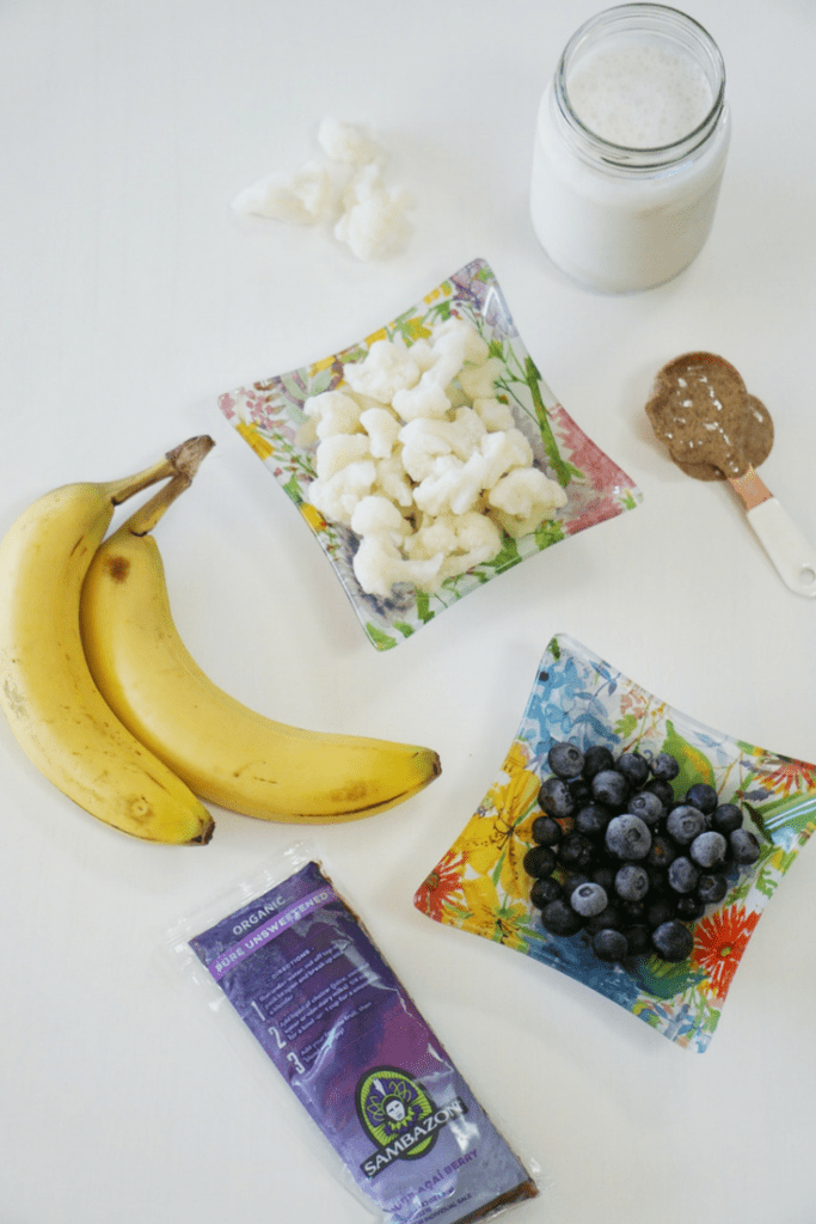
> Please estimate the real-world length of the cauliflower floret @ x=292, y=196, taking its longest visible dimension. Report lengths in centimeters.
5.0
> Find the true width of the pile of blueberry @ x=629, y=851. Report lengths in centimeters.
8.5
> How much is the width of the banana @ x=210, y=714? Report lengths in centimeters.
3.9
